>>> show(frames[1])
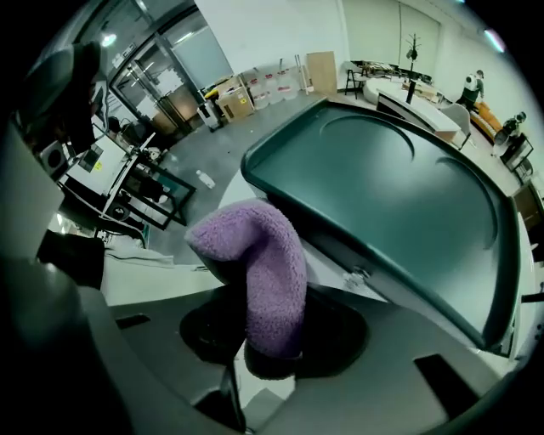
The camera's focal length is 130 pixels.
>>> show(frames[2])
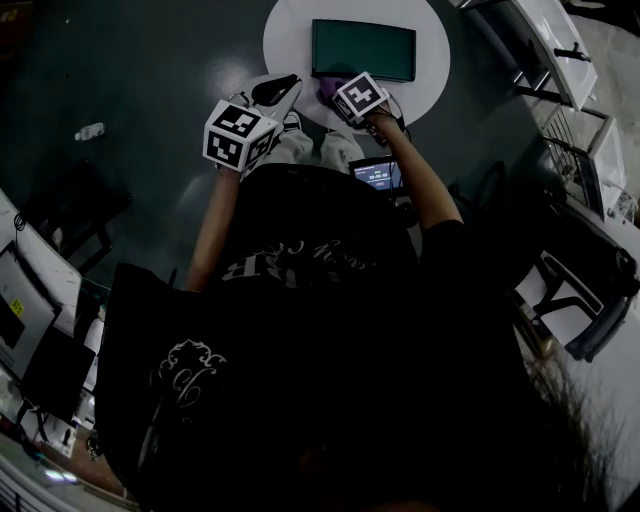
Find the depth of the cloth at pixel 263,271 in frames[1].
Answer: ~0.075 m
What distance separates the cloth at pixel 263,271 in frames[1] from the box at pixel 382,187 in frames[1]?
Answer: ~0.093 m
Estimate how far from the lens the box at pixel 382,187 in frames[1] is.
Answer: ~0.068 m
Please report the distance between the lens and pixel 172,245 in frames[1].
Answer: ~1.163 m
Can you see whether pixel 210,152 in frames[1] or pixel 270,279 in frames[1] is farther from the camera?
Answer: pixel 210,152 in frames[1]
